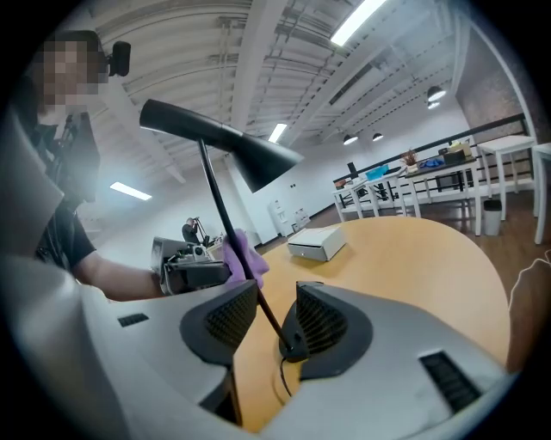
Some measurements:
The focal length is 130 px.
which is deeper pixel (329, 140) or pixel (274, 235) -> pixel (329, 140)
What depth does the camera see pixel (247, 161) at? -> 20 centimeters
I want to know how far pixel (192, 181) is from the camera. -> 305 centimeters
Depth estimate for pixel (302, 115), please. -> 271 centimeters
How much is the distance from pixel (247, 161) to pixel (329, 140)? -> 591 centimeters
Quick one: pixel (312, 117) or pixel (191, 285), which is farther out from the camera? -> pixel (312, 117)
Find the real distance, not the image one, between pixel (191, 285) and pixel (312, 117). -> 355 centimeters
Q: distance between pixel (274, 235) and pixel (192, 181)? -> 270 centimeters
